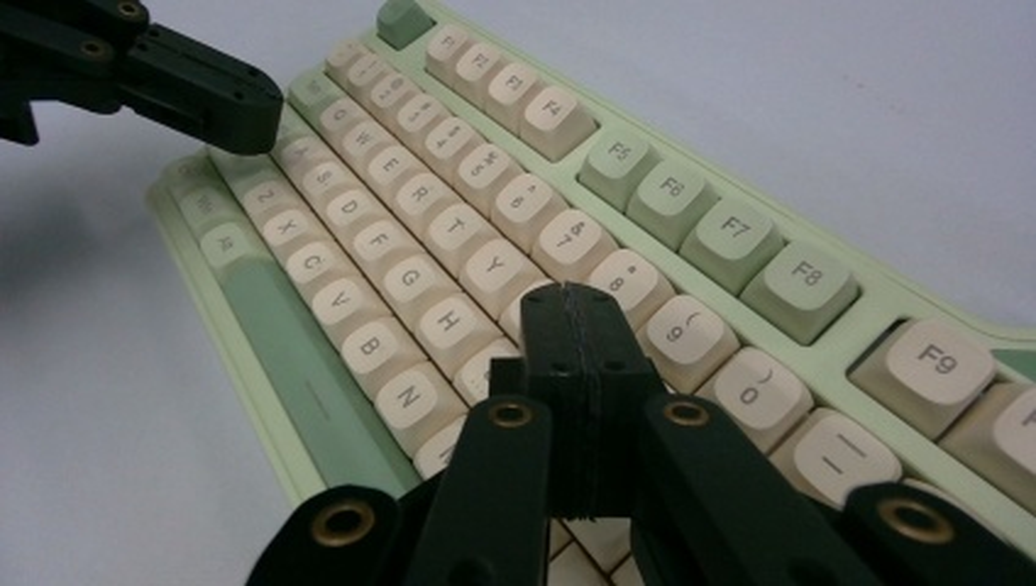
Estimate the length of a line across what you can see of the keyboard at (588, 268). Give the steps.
Real size ~ 22.7 cm
Edges: (166, 237), (933, 295)
Apparent size = sqrt((933 - 166)**2 + (295 - 237)**2) = 769 px
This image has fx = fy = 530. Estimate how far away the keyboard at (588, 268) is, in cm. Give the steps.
Distance = focal length * real size / apparent size = 530 * 22.7 / 769 = 15.6 cm
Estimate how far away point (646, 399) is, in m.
0.074
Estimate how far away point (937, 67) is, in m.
0.189
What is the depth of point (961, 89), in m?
0.182
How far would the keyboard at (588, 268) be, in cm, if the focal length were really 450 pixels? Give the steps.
Distance = focal length * real size / apparent size = 450 * 22.7 / 769 = 13.3 cm
